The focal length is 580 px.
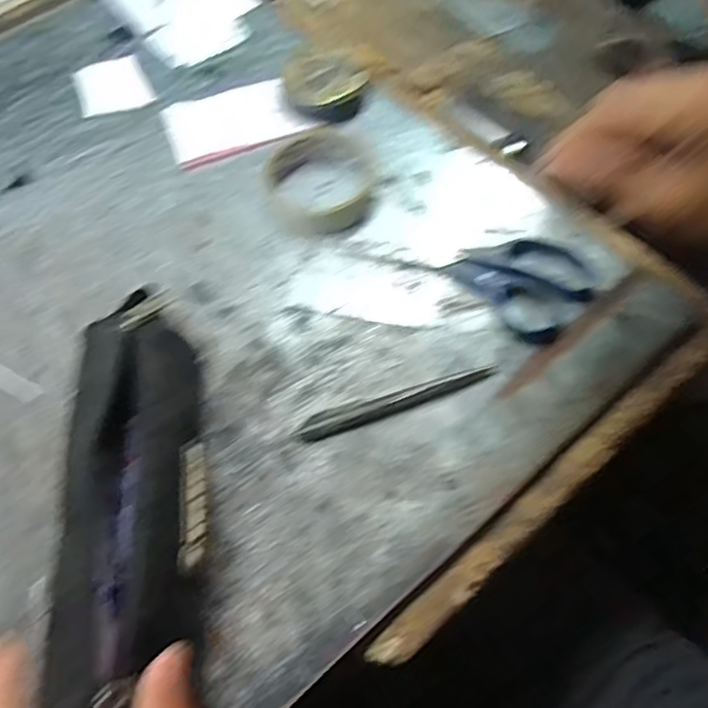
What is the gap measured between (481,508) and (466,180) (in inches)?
9.87

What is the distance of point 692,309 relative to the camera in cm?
38.4

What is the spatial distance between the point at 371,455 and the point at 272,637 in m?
0.12

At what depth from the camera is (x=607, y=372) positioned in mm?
370

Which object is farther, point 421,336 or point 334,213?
point 334,213

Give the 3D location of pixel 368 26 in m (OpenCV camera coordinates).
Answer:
(0.014, -0.333, 0.590)

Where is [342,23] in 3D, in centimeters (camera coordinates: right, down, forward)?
(-1.1, -33.8, 59.3)

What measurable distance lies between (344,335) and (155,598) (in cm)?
20.0

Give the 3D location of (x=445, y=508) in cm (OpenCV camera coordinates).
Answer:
(5.3, 9.0, 33.9)

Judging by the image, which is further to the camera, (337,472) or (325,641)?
(337,472)

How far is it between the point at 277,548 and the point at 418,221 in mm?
253

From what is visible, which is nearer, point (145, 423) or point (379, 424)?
point (145, 423)

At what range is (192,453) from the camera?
33.1 centimetres

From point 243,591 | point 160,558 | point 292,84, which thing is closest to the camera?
point 160,558

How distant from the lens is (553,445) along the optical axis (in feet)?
1.14

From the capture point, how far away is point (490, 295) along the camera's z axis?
0.39 meters

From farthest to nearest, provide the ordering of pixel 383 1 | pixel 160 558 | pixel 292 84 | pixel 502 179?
pixel 383 1 > pixel 292 84 > pixel 502 179 > pixel 160 558

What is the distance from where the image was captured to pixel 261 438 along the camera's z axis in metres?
0.37

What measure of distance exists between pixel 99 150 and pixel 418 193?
0.886ft

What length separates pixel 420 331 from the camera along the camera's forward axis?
395 millimetres

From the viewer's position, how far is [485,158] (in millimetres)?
457

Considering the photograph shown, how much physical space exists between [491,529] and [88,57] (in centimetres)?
55.0

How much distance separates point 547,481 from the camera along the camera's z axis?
34.9 centimetres
